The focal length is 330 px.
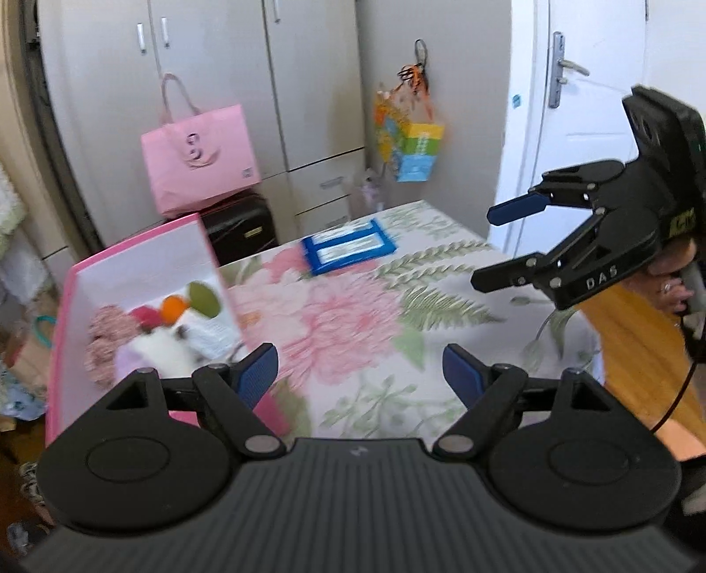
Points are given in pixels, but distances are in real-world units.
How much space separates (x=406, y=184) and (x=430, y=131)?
0.321 m

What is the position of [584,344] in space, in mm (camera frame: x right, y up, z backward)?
(284, -91, -332)

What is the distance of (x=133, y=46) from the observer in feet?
1.946

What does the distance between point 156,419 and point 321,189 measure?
125.7 cm

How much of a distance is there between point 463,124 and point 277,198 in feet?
2.301

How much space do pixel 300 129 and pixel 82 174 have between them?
0.754 metres

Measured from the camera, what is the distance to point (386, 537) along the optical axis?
36mm

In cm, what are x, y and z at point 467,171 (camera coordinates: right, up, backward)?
(30.6, 28.0, -85.1)

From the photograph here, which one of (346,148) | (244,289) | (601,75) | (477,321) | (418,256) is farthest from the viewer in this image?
(346,148)

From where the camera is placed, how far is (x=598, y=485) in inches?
1.46

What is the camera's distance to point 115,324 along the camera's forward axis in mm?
306

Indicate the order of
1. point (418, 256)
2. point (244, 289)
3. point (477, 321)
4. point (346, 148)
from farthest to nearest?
1. point (346, 148)
2. point (418, 256)
3. point (244, 289)
4. point (477, 321)

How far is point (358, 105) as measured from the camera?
1139 millimetres

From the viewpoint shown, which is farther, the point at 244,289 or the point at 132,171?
the point at 132,171

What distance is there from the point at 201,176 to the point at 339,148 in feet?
1.868

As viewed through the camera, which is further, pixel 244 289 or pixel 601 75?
pixel 601 75

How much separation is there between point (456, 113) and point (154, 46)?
882 millimetres

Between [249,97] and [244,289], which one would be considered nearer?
[244,289]

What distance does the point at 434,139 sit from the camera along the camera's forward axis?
84.4 centimetres

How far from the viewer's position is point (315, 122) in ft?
3.553

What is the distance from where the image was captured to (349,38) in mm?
958

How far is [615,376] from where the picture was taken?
3.022 ft

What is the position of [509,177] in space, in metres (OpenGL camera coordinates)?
(0.401, 0.248, -0.775)
